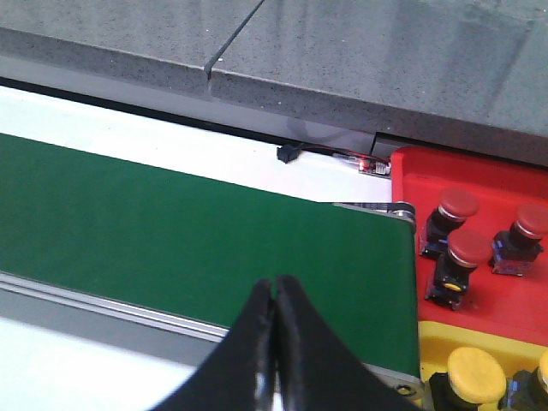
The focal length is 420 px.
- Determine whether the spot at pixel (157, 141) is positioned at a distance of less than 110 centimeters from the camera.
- yes
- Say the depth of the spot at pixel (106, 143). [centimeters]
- about 55 centimeters
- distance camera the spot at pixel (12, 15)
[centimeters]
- about 57 centimeters
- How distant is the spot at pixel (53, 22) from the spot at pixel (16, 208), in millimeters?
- about 329 millimeters
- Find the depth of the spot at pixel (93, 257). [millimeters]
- about 333 millimeters
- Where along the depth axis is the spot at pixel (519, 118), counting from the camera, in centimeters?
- about 50 centimeters
